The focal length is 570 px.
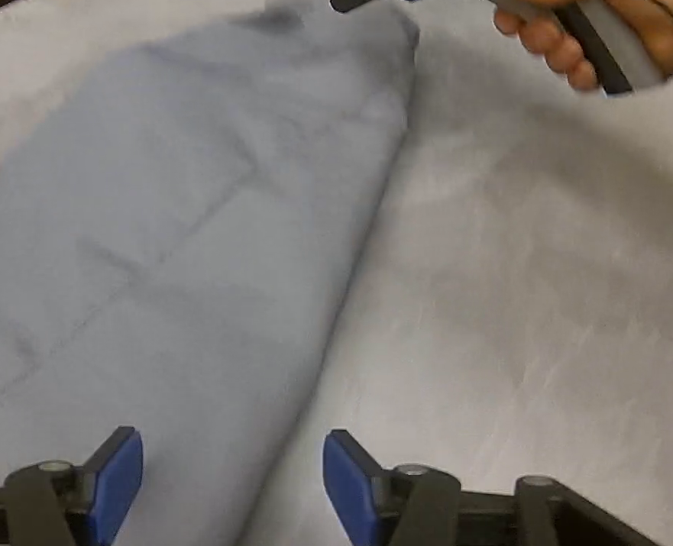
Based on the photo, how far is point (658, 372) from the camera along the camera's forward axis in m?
0.261

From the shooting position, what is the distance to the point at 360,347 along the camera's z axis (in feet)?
0.822

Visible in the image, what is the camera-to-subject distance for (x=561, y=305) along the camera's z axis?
283 mm

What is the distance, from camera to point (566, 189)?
357 mm

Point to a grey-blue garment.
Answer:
(153, 252)

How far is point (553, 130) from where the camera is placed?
412 mm

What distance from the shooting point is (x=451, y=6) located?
22.76 inches

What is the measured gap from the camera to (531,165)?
371 millimetres

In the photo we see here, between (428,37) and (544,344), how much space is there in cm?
35.2

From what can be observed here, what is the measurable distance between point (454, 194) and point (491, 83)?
0.175 m

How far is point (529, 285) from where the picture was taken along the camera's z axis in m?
0.290

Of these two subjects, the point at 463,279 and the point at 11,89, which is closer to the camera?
the point at 463,279

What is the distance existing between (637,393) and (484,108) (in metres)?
0.249

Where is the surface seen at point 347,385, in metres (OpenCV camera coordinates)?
(0.005, 0.047, 0.235)

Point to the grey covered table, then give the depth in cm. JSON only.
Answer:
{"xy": [535, 290], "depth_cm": 28.8}

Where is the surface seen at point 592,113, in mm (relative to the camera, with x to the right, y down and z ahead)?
(227, -138, 447)

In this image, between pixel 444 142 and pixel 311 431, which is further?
pixel 444 142

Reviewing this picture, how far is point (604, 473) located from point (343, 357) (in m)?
0.130

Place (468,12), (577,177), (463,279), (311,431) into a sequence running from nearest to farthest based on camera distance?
(311,431) → (463,279) → (577,177) → (468,12)
